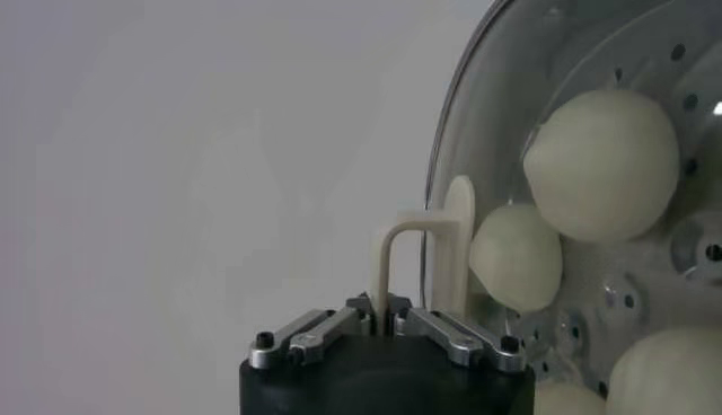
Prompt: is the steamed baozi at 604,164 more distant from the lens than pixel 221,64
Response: No.

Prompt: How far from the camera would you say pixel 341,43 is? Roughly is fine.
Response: 43 cm, roughly.

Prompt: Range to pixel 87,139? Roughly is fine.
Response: It's about 41 cm away.

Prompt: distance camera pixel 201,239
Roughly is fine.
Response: About 44 cm.

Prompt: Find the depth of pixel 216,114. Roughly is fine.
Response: Close to 42 cm.

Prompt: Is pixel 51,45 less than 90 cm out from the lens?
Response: Yes.

